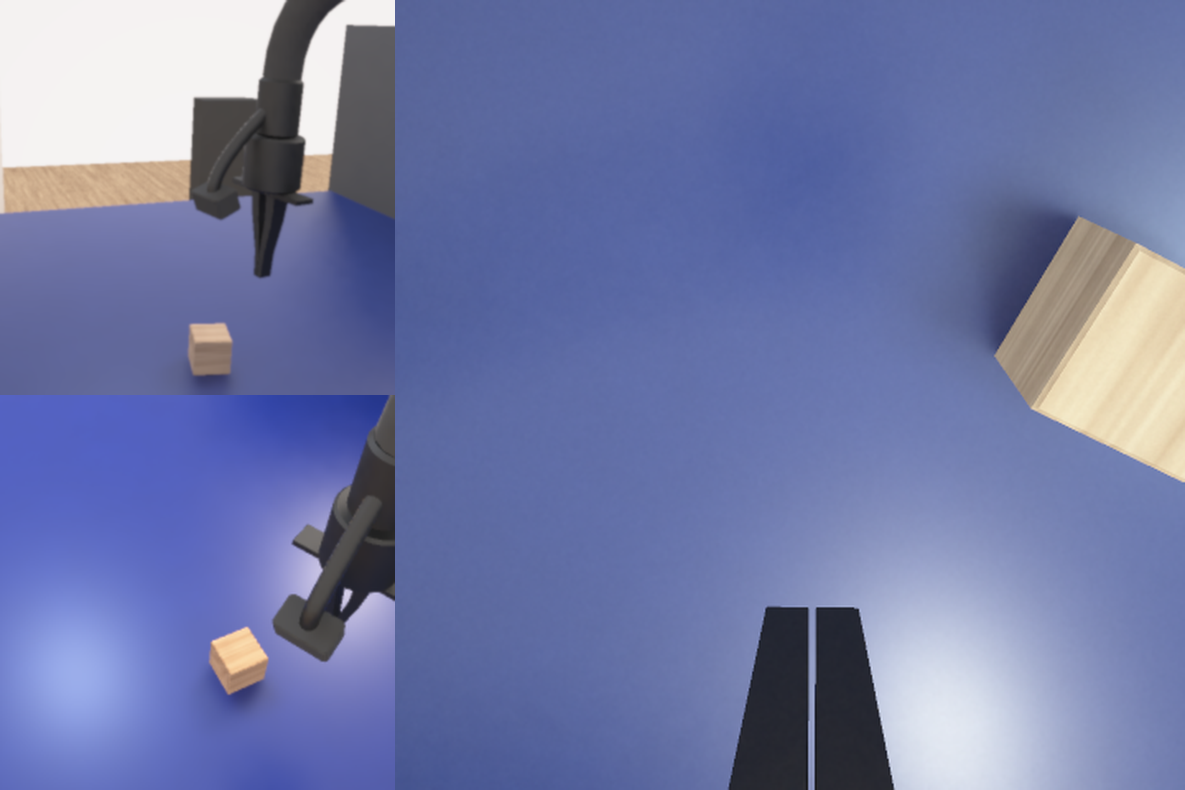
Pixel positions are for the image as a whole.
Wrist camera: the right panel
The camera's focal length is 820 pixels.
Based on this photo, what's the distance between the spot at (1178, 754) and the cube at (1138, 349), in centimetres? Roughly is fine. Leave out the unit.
19
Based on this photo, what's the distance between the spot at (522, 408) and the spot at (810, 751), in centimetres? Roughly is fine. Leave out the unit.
17
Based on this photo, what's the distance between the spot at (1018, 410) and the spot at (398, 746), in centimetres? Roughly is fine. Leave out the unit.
26
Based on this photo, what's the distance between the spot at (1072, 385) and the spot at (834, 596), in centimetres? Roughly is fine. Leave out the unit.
12
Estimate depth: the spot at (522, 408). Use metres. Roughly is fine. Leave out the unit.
0.26
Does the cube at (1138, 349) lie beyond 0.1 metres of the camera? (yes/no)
Yes.
